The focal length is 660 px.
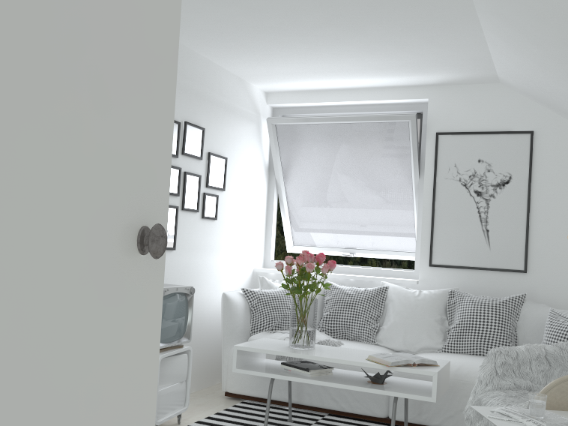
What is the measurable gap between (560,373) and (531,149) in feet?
7.17

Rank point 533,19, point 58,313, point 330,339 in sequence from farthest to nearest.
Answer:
point 330,339, point 533,19, point 58,313

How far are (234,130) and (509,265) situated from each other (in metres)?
2.38

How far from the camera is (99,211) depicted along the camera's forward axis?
698 millimetres

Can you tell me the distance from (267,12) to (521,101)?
7.57 ft

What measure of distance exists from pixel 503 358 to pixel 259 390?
73.2 inches

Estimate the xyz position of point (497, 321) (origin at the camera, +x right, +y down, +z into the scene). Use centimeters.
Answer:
(146, 74, 458)

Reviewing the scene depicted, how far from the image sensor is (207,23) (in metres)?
4.16

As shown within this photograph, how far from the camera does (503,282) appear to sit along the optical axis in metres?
5.12

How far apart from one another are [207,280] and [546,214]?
2.60 metres

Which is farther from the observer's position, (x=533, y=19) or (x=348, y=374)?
(x=348, y=374)

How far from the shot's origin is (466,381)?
13.6 feet

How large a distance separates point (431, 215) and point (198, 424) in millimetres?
2505

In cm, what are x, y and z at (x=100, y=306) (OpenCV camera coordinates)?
(-20, 10, 70)

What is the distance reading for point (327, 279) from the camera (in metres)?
5.65

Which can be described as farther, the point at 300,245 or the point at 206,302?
the point at 300,245

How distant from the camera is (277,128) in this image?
585 centimetres

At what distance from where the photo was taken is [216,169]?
511cm

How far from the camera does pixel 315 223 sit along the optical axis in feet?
20.2

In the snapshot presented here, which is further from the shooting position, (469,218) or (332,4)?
(469,218)

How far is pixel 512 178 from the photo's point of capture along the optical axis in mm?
5142

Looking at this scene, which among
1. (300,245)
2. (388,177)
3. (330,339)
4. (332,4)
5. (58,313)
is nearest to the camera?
(58,313)

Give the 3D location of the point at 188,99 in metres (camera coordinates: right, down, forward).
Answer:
(-0.68, -0.81, 4.72)
